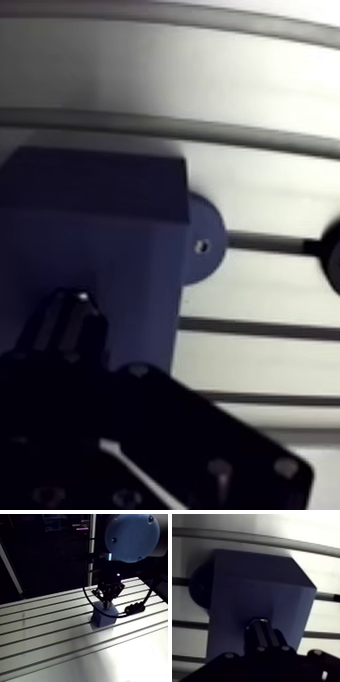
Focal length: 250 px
**Give the depth of the dark bolt at (258, 628) relative to the camera.
A. 16.6 cm B. 7.9 cm C. 34.9 cm**
A. 16.6 cm

**Compared with the surface at (176, 591), is the blue-grey block at (258, 600) farther from the camera?
A. No B. Yes**
A. No

**Given 9 cm, is the surface at (307, 612) nearer the camera than that?
A. Yes B. No**
B. No

**Compared with the surface at (227, 595), is the surface at (233, 554) farther from the camera?
A. No B. Yes**
B. Yes

